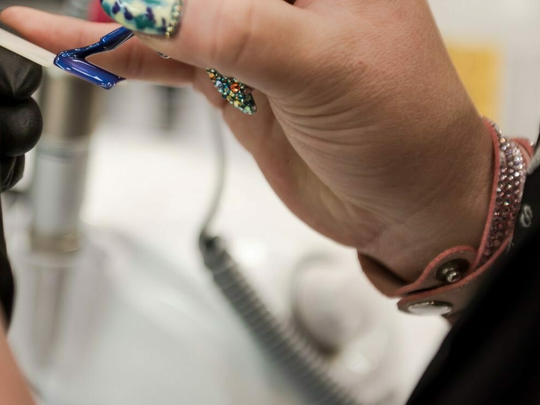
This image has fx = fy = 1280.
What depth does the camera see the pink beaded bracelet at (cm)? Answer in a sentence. The image puts the pink beaded bracelet at a depth of 43.2 centimeters.
